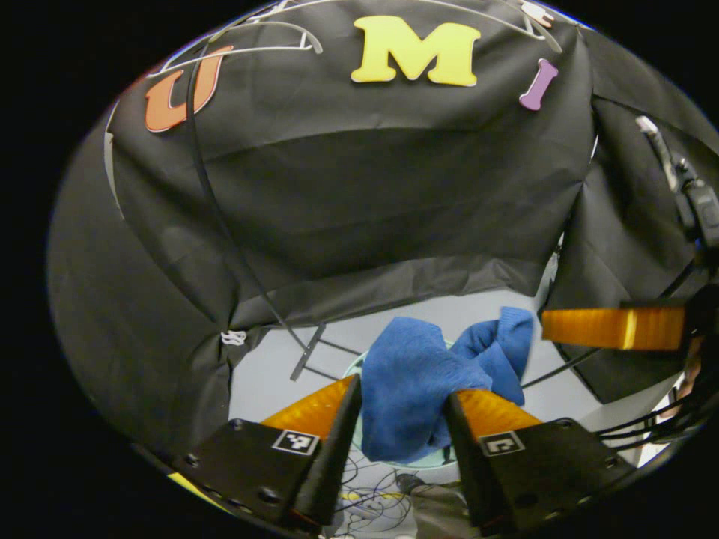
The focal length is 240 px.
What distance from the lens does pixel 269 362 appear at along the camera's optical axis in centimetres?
99.6

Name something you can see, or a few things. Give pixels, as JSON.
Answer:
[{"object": "blue cloth", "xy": [408, 390]}, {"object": "hamper", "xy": [350, 366]}]

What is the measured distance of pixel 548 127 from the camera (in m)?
0.40

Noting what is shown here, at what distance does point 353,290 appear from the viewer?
99.3 centimetres

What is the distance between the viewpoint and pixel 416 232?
0.77 m

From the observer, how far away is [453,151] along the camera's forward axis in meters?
0.54

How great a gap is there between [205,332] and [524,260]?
143.6cm

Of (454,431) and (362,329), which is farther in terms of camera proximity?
(362,329)

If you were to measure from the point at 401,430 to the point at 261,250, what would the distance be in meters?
0.74

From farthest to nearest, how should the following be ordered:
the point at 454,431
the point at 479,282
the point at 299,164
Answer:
1. the point at 479,282
2. the point at 299,164
3. the point at 454,431

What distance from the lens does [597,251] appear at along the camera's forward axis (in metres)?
0.48

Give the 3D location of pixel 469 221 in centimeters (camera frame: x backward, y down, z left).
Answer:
(-72.5, -18.8, -36.5)

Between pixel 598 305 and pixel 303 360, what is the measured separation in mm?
1182

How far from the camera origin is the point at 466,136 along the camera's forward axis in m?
0.50

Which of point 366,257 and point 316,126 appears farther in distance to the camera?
point 366,257

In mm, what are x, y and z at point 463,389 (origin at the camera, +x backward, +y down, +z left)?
(-115, 82, -58)

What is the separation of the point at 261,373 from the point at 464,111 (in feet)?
4.42

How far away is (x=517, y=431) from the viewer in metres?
0.06
